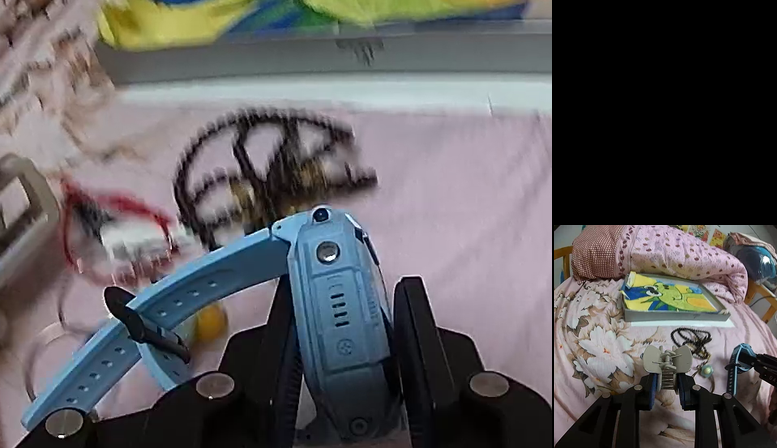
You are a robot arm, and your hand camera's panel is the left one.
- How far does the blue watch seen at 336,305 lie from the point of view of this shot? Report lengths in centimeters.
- 10.0 cm
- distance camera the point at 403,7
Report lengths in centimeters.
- 27.8 cm
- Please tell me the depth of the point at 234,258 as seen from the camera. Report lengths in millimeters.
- 124 mm
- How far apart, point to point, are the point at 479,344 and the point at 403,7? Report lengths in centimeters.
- 21.5 cm
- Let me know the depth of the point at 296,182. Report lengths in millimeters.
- 219 mm
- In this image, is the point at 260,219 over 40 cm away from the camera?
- Nope
